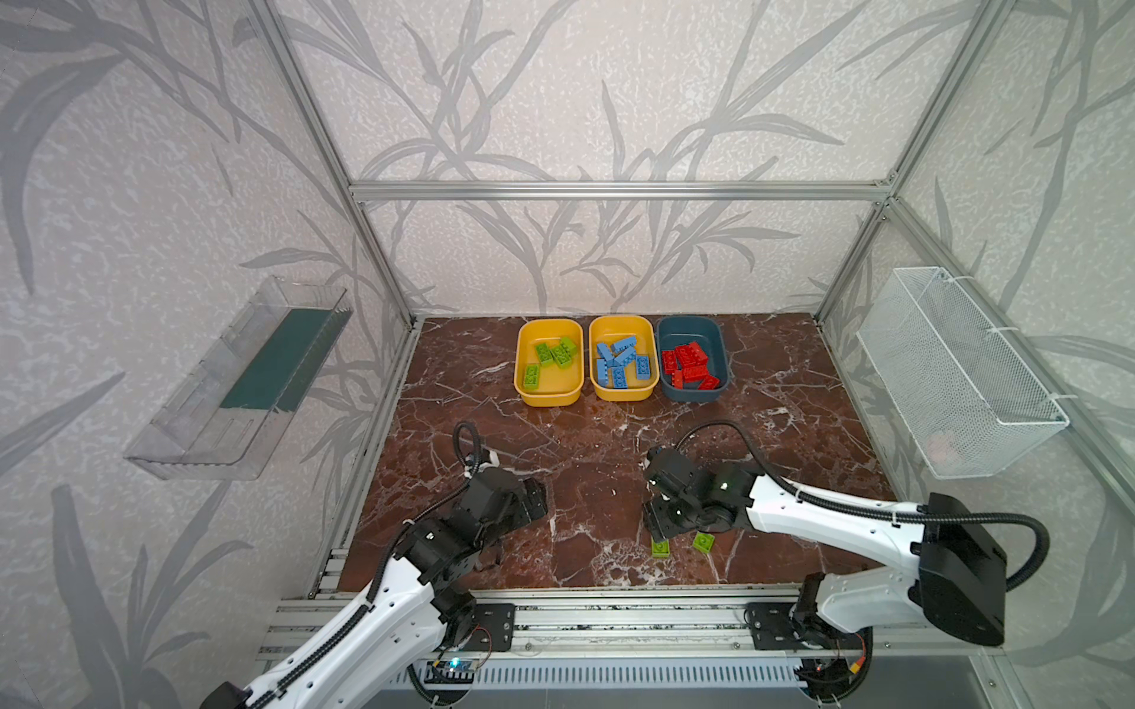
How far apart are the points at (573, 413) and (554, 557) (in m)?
0.322
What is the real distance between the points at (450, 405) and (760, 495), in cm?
75.6
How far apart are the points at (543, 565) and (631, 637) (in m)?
0.197
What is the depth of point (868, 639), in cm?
73.5
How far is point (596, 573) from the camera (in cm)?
81.0
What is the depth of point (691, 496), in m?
0.615
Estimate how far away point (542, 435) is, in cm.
99.7
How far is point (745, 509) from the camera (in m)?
0.544
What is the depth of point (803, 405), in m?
1.051
